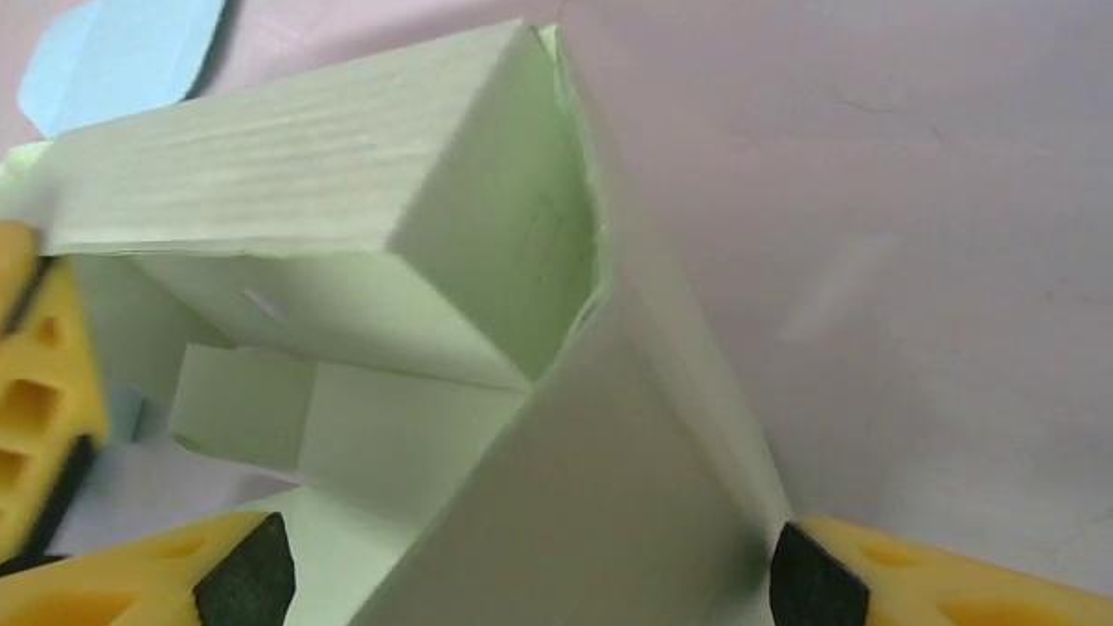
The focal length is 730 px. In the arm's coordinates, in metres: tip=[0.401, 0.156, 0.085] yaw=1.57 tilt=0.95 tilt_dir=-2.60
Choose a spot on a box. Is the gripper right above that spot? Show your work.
Box: at (341, 199)
Where the gripper would land: (728, 538)
Gap right in the picture ~ -0.011 m
Gap up in the picture ~ 0.042 m
Picture right, in the arm's axes = (cos(yaw), sin(yaw)) = (cos(1.57), sin(1.57)) = (0.001, 1.000)
Picture up, in the arm's axes = (-sin(yaw), cos(yaw)) = (-1.000, 0.001)
Move = gap right * picture right + gap up * picture up = -0.011 * (0.001, 1.000) + 0.042 * (-1.000, 0.001) = (-0.042, -0.011) m
Goal = tip + move = (0.401, 0.156) + (-0.042, -0.011) = (0.359, 0.145) m
Length of the move = sqrt((-0.042)**2 + (-0.011)**2) = 0.043 m
Lined up (within 0.02 m)? 0.043 >= 0.02, so no
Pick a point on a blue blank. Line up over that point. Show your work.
Blue blank: at (148, 4)
Where the gripper would land: (728, 538)
Gap right in the picture ~ -0.305 m
Gap up in the picture ~ 0.270 m
Picture right, in the arm's axes = (cos(yaw), sin(yaw)) = (cos(1.57), sin(1.57)) = (0.001, 1.000)
Picture up, in the arm's axes = (-sin(yaw), cos(yaw)) = (-1.000, 0.001)
Move = gap right * picture right + gap up * picture up = -0.305 * (0.001, 1.000) + 0.270 * (-1.000, 0.001) = (-0.270, -0.305) m
Goal = tip + move = (0.401, 0.156) + (-0.270, -0.305) = (0.131, -0.149) m
Length of the move = sqrt((-0.270)**2 + (-0.305)**2) = 0.407 m
Lined up before the move (within 0.02 m)? 0.407 >= 0.02, so no
